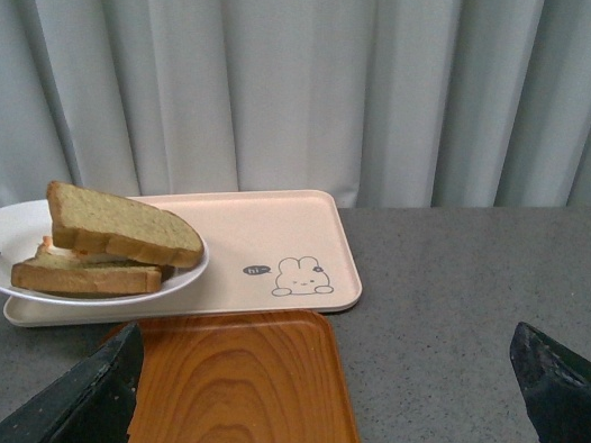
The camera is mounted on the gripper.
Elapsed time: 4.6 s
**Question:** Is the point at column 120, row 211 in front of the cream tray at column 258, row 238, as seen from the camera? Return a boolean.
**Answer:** True

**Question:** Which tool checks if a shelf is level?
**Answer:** A spirit level

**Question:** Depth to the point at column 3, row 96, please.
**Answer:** About 56.8 centimeters.

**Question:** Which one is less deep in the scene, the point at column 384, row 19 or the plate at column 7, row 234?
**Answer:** The plate at column 7, row 234.

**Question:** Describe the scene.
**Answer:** A sandwich sits on a white plate that rests over a pale tray with a bunny drawing, and a brown wooden tray is in front of it. They are on a dark grey speckled surface with a light curtain behind. Two dark gripper fingers show at the lower edges.

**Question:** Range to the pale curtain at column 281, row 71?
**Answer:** About 58.3 centimeters.

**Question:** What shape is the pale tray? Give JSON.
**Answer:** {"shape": "rectangle with rounded corners"}

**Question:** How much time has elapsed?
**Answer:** The elapsed time is 4.6 seconds.

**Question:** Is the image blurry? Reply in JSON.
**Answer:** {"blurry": false}

